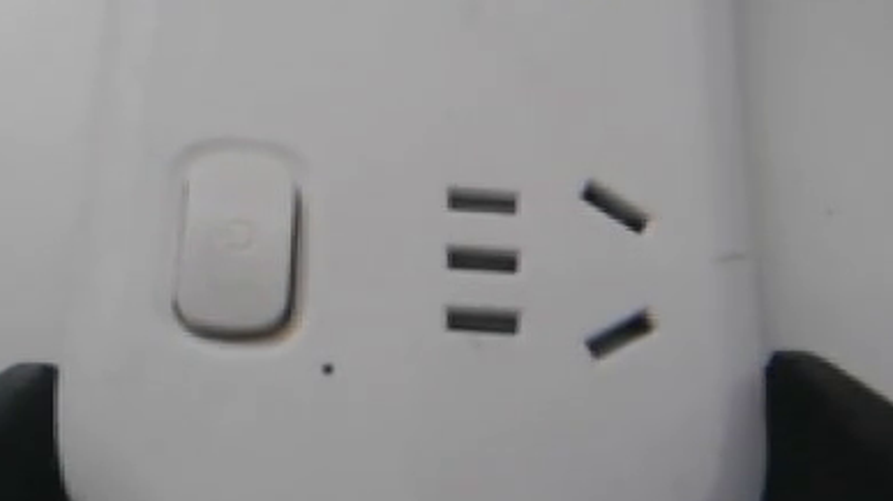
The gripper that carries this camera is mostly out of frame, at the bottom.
fingertips to the power strip located at (416, 328) (m): 0.018
